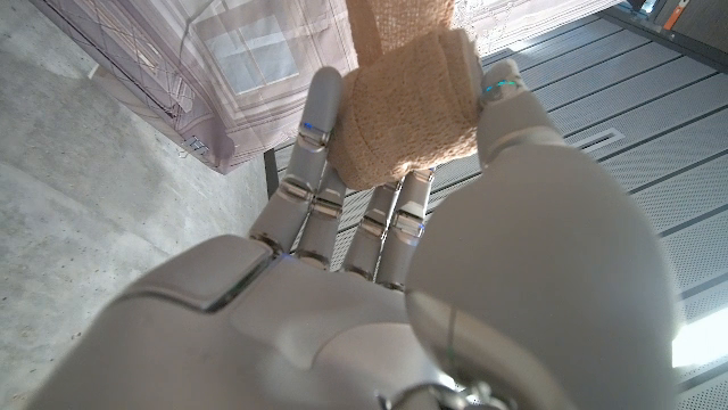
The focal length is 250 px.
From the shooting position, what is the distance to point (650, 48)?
5.339ft

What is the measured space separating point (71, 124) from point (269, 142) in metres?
0.390

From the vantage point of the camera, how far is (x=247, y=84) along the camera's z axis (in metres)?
0.600

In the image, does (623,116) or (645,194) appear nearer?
(645,194)

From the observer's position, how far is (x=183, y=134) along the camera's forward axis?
67.5 centimetres

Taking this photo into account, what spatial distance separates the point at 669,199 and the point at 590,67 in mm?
979

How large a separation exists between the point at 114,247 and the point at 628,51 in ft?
8.876

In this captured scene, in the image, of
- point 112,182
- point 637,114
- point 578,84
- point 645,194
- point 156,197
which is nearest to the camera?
point 112,182

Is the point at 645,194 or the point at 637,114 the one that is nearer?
the point at 645,194

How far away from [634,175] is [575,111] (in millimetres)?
480

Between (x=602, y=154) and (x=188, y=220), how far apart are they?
186.6 centimetres

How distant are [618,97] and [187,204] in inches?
87.54

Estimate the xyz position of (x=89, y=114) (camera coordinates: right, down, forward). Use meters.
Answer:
(-0.640, -0.212, 0.580)

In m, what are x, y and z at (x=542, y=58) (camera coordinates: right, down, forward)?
(1.224, -1.013, 1.781)

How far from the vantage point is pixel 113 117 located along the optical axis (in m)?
0.640

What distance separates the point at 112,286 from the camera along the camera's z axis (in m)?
0.501

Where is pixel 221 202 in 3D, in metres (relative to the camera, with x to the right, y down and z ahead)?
(-0.586, -0.045, 1.007)

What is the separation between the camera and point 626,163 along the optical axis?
4.105 ft

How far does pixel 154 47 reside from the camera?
53.1cm

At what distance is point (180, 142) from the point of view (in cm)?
70.8

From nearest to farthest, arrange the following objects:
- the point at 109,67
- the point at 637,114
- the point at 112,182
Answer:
the point at 109,67, the point at 112,182, the point at 637,114

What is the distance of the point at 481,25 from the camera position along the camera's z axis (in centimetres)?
64.9

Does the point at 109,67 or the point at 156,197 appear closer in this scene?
the point at 109,67
